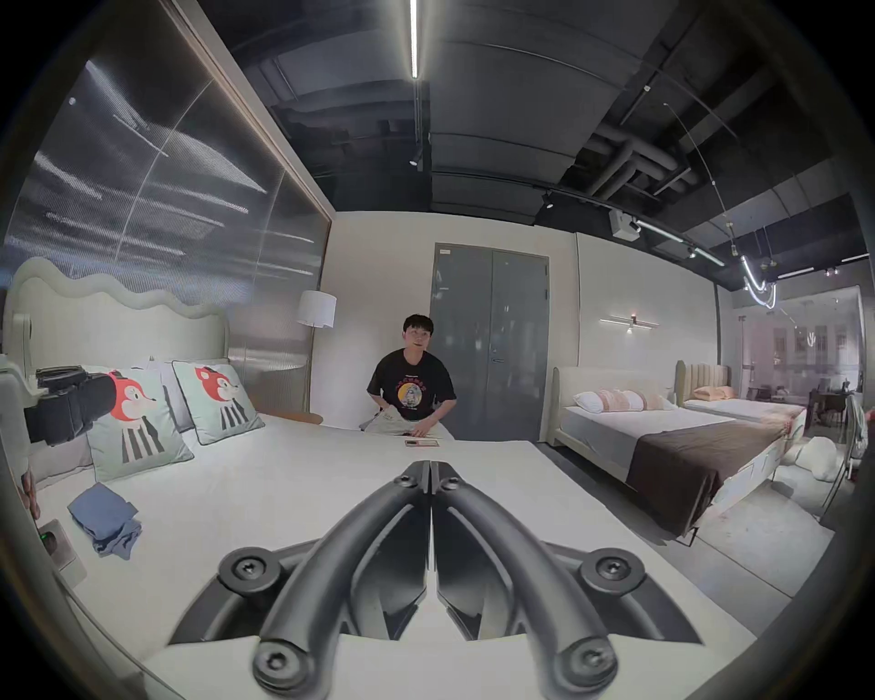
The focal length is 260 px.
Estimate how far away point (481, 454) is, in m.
1.138
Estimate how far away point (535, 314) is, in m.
2.973
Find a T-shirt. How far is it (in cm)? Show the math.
Location: (417, 387)
Edge pixels: (381, 360), (441, 402)
Span in pixels = √((441 - 381)² + (402 - 360)²) = 73 px
Physical span ≈ 49.8 cm
Distance = focal length × physical span / span in pixels = 260 × 49.8 / 73 = 177.4 cm
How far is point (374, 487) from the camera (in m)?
0.739
